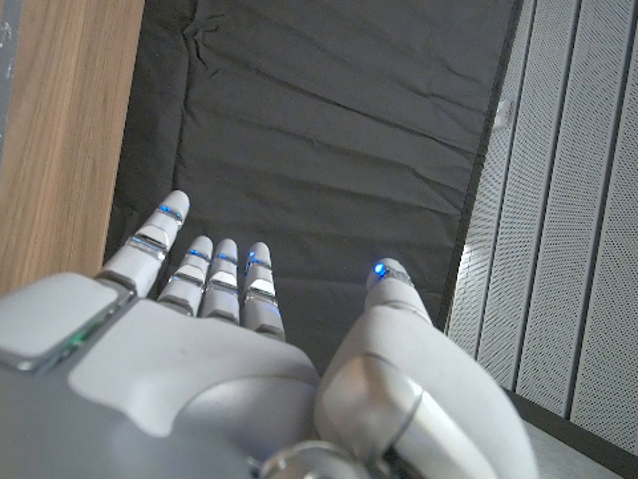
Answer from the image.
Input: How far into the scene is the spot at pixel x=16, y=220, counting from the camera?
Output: 20.2 centimetres
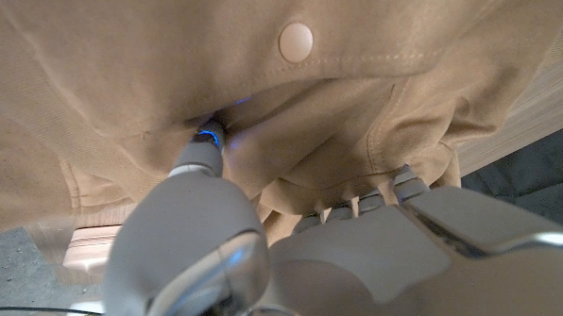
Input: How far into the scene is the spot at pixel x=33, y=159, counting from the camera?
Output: 15.4 centimetres
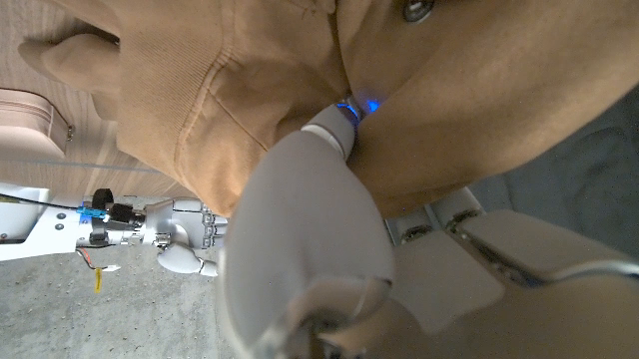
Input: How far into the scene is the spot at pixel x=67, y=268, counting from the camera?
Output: 59.1 centimetres
